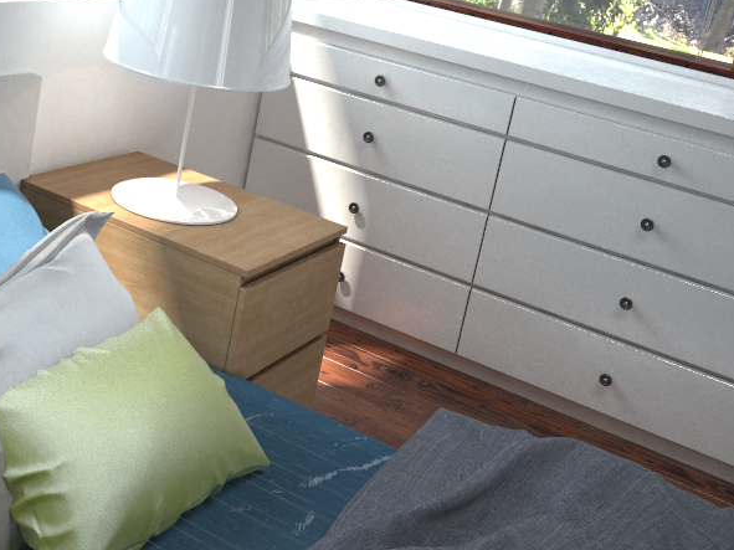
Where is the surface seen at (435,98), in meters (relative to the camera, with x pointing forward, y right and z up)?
(2.93, 0.19, 0.48)

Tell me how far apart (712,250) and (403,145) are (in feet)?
2.73

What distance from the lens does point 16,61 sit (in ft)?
7.22

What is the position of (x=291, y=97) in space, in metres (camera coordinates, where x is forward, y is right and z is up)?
(3.12, -0.22, 0.51)

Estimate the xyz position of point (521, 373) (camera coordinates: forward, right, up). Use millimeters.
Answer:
(3021, 405, -252)

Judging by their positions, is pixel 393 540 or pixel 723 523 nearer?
pixel 393 540

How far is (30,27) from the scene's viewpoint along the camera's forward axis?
2200mm

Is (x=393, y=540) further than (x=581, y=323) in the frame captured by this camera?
No

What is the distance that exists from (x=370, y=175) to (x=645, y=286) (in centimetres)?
79

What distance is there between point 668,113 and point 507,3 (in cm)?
100

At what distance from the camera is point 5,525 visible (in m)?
1.48

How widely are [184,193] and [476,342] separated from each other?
102 cm

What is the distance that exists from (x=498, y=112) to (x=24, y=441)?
1725 millimetres

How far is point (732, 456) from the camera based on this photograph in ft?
9.29

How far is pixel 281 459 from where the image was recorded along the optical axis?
6.28ft

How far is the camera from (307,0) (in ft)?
10.6

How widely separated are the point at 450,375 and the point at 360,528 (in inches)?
62.4

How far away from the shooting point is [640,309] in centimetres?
284

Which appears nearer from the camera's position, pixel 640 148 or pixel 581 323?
pixel 640 148

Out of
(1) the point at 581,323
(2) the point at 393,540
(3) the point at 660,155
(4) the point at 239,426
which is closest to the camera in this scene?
(2) the point at 393,540

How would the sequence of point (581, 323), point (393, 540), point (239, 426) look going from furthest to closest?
point (581, 323) > point (239, 426) > point (393, 540)

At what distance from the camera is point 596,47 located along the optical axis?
10.8 feet

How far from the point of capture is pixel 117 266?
2.23 meters
